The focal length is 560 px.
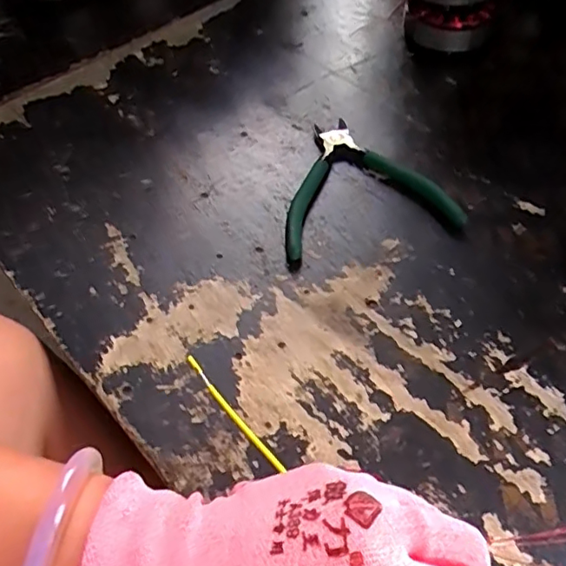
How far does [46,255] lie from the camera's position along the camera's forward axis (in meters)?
0.411

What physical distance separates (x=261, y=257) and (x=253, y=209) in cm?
4.7

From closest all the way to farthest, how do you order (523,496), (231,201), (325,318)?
(523,496) < (325,318) < (231,201)

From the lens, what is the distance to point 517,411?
1.060 ft

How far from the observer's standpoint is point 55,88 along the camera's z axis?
0.550 m

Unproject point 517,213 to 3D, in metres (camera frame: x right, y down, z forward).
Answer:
(0.172, -0.051, 0.414)

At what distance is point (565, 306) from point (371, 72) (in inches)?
11.51

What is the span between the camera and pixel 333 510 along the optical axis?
8.05 inches

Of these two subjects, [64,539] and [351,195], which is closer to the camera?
[64,539]

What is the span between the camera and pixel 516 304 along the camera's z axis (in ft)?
1.208

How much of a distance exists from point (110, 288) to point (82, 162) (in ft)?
0.483

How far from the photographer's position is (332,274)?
0.390 m

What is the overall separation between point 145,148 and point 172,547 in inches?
14.01

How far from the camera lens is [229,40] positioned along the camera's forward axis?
57.1cm

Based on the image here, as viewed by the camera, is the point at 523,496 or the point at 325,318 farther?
the point at 325,318

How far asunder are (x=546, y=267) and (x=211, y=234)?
0.234 m

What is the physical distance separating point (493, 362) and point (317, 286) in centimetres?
12.1

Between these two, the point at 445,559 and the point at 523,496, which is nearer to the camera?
the point at 445,559

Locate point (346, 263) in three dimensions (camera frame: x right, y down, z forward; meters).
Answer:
(0.045, -0.014, 0.398)

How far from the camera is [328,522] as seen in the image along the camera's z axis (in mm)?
200

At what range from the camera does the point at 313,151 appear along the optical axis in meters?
0.472

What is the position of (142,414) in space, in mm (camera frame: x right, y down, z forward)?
(-81, 76, 327)

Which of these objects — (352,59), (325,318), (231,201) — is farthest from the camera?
(352,59)
